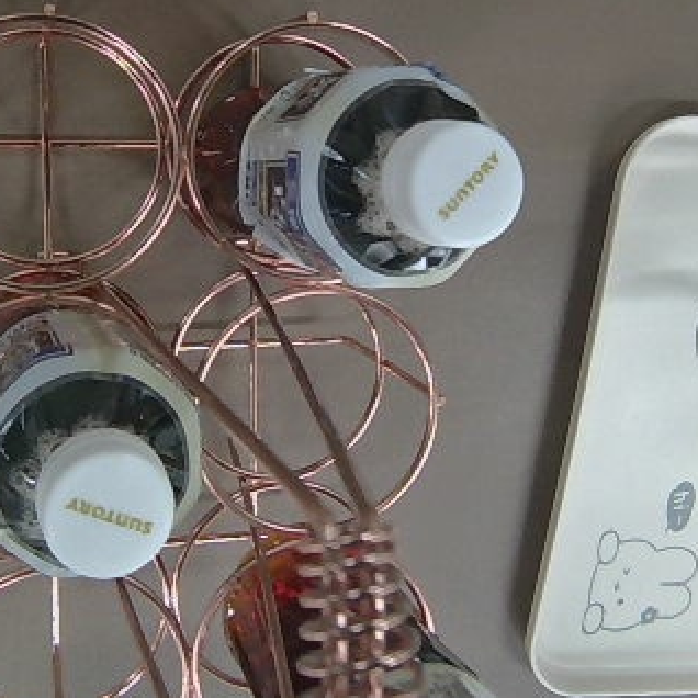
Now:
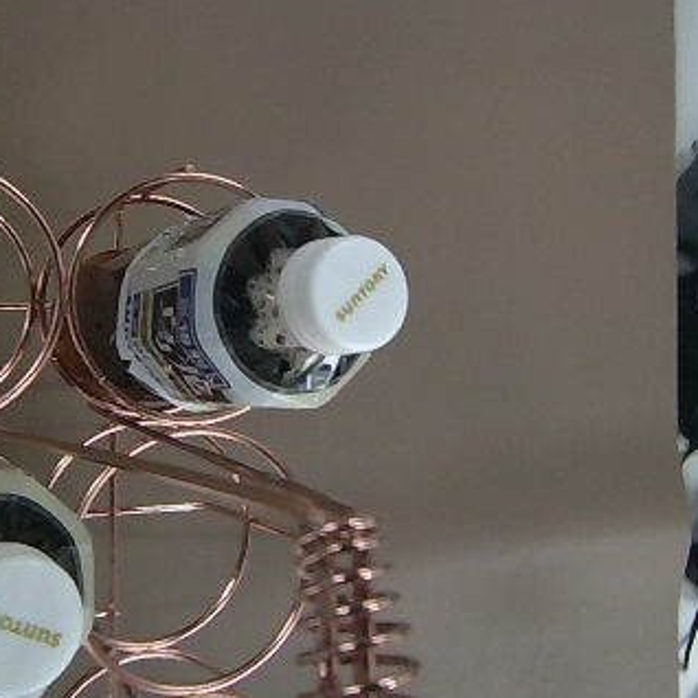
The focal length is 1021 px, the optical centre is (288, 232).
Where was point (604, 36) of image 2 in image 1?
out of view
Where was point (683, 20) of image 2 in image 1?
out of view
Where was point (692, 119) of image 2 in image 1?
out of view
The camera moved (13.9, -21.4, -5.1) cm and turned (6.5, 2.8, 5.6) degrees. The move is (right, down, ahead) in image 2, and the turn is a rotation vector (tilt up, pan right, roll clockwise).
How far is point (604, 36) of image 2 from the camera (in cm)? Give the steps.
Same point in image 1: out of view, so can't triangulate
Estimated depth ≈ 58.0 cm
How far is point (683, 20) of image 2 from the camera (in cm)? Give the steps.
Same point in image 1: out of view, so can't triangulate
Estimated depth ≈ 59.4 cm
